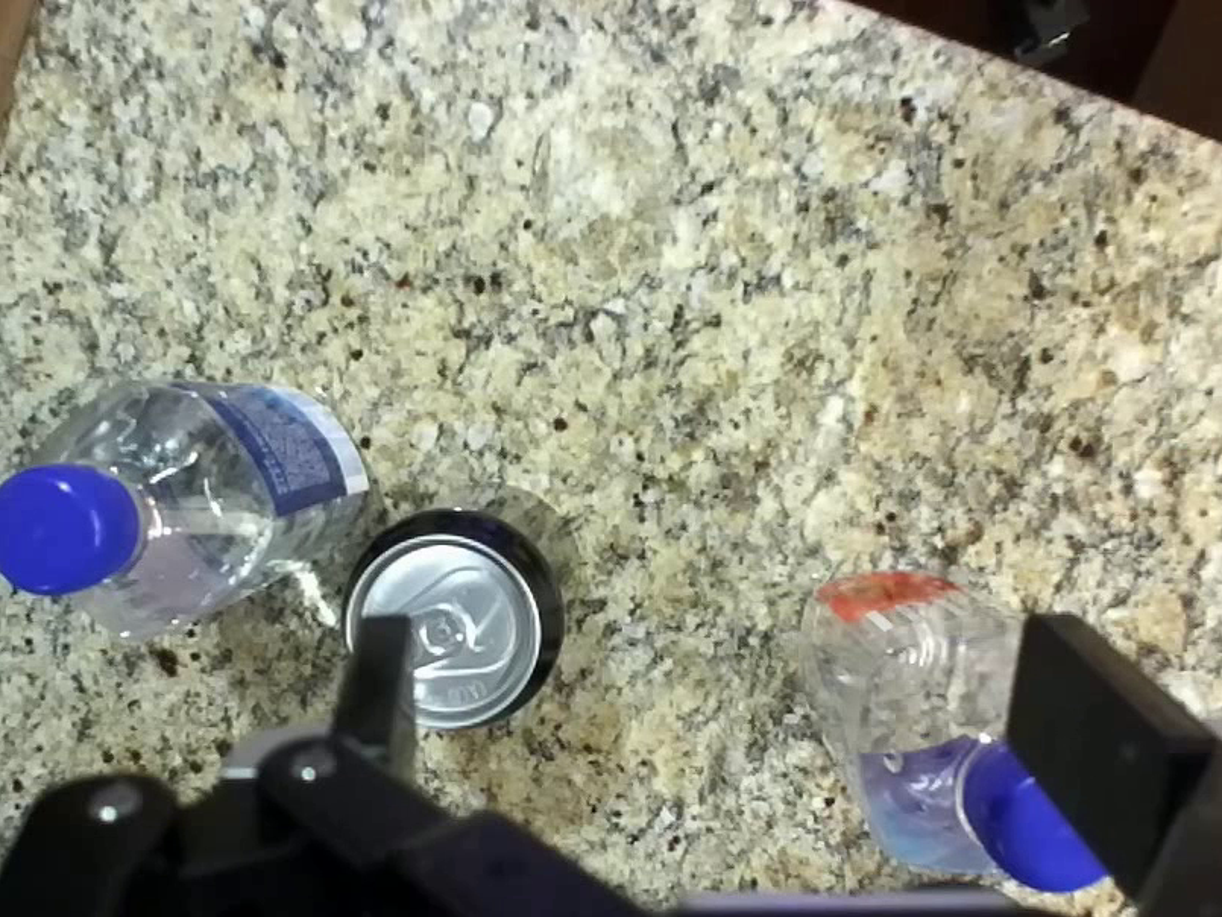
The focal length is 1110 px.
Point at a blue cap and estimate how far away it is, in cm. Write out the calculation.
Pixel: (58, 518)
Endpoints: (62, 465), (62, 594)
Apparent span = 594 - 465 = 129 px
Physical span ≈ 2.9 cm
Depth = focal length × physical span / apparent span = 1110 × 2.9 / 129 = 25.0 cm
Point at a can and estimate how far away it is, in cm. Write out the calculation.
Pixel: (450, 571)
Endpoints: (382, 531), (532, 694)
Apparent span = √((532 - 382)² + (694 - 531)²) = 222 px
Physical span ≈ 6.2 cm
Depth = focal length × physical span / apparent span = 1110 × 6.2 / 222 = 31.0 cm
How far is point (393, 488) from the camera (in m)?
0.426
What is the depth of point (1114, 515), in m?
0.399
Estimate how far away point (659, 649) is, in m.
0.423
